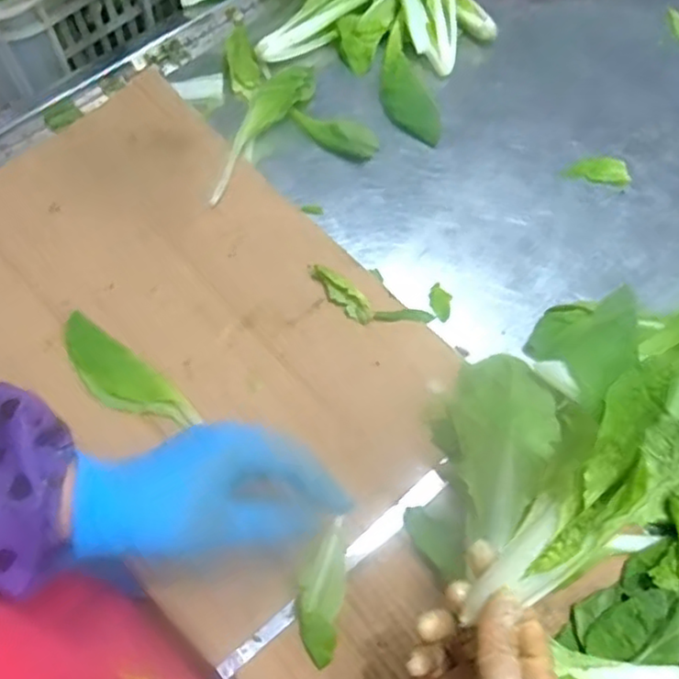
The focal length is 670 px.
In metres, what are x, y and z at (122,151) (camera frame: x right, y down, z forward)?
(-0.187, -0.160, 0.581)

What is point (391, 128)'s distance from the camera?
0.611m

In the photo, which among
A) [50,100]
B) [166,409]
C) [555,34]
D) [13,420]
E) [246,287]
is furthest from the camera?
[555,34]

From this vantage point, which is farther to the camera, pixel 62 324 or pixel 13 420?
pixel 62 324

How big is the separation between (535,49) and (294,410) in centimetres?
41.2

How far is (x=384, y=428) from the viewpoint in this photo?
0.500 meters

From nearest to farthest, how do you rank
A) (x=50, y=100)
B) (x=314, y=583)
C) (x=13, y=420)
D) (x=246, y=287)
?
(x=13, y=420) → (x=314, y=583) → (x=246, y=287) → (x=50, y=100)

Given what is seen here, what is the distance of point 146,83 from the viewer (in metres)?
0.610

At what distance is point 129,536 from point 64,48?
0.511 meters

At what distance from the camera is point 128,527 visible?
32.4 cm

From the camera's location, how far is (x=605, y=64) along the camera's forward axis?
0.647 m

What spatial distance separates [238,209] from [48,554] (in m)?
0.335

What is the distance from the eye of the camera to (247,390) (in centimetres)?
50.7

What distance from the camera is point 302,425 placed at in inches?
19.63

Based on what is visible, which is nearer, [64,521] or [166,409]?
[64,521]

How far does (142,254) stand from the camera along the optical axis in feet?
1.777

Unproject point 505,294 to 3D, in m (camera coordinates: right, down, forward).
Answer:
(0.132, -0.035, 0.551)

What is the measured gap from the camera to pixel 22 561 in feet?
0.982

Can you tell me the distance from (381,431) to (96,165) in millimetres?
327

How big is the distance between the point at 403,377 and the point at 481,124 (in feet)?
0.838

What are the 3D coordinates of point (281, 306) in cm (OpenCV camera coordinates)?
(-4.6, -2.6, 52.9)

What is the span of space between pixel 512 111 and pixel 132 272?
364 millimetres

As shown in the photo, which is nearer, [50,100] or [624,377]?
[624,377]
